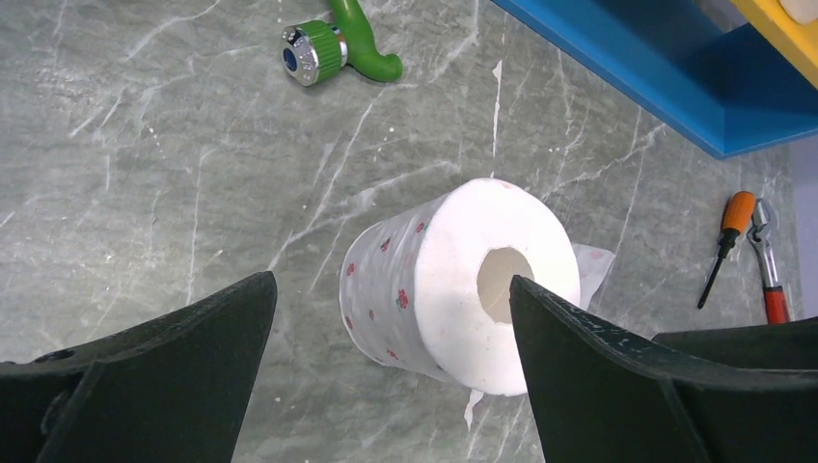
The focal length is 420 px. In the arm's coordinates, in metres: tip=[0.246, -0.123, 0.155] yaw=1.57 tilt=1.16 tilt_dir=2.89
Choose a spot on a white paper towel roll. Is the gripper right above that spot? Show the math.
White paper towel roll: at (433, 262)
Spot straight below the gripper: (288, 299)
Gap right in the image ≈ 0.037 m
Gap up in the image ≈ 0.013 m
Image right, in the arm's axes = (cos(yaw), sin(yaw)) = (cos(1.57), sin(1.57)) = (0.001, 1.000)
Image up, in the arm's axes = (-sin(yaw), cos(yaw)) = (-1.000, 0.001)
Move = gap right × image right + gap up × image up = 0.037 × (0.001, 1.000) + 0.013 × (-1.000, 0.001) = (-0.013, 0.037) m
New position = tip + move = (0.246, -0.123) + (-0.013, 0.037) = (0.233, -0.086) m
Distance to move = √((-0.013)² + 0.037²) = 0.039 m
Lined up (within 0.02 m)? 0.039 ≥ 0.02, so no
